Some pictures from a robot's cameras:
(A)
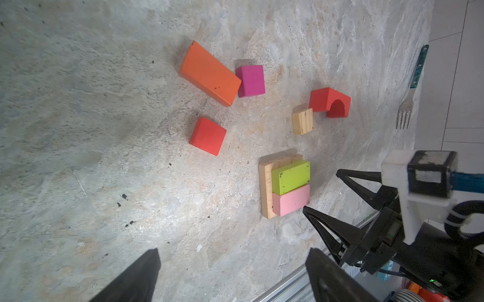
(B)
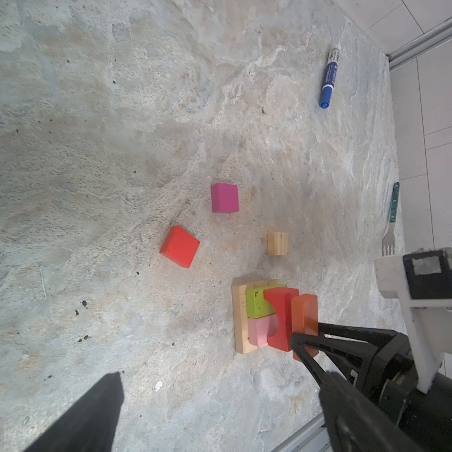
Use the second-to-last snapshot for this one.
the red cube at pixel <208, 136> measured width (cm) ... 3
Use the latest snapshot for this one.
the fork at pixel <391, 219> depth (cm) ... 61
